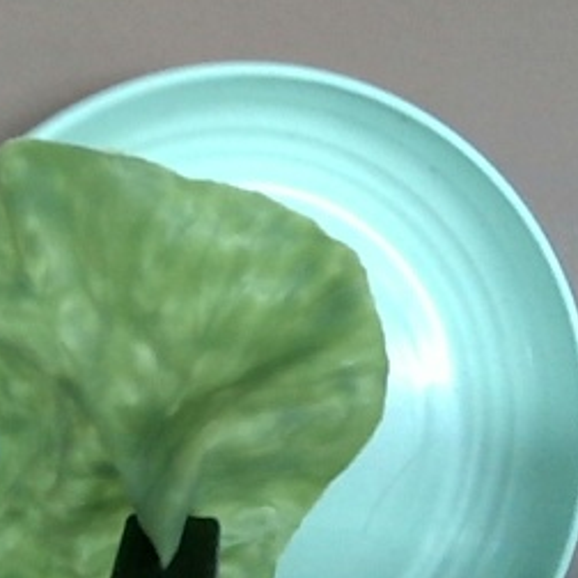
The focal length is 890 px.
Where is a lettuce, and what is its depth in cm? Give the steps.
Location: (166, 336)
Edges: (154, 164), (158, 552)
Span in the image = √((158 - 154)² + (552 - 164)²) = 388 px
Real span ≈ 6.5 cm
Distance = focal length · real span / span in the image = 890 · 6.5 / 388 = 14.9 cm
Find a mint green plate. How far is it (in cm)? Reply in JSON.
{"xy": [436, 547], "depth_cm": 26.3}
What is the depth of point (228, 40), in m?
0.264
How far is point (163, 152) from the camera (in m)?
0.239
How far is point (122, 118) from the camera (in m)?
0.227
